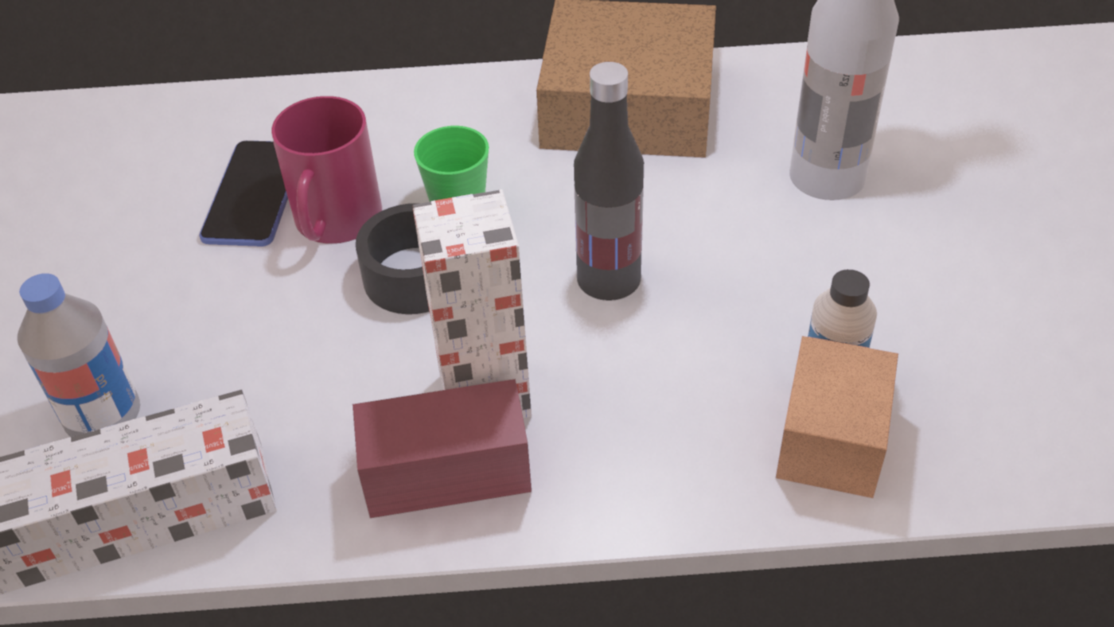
From where the picture was taken, the mug at (328, 177) is about 44.0 inches away.
The actual distance between the cup at (452, 157) and the bottle at (609, 192) is close to 9.1 inches.
The depth of the bottle at (609, 192) is 40.1 inches.
